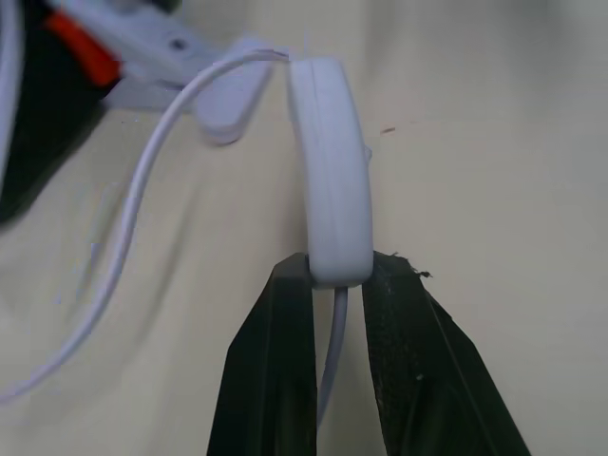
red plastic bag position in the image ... not found
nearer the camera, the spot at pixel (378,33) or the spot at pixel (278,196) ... the spot at pixel (278,196)
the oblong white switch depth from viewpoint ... 8.0 cm
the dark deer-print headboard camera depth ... dark deer-print headboard not visible
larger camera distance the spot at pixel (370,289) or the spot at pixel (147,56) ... the spot at pixel (147,56)
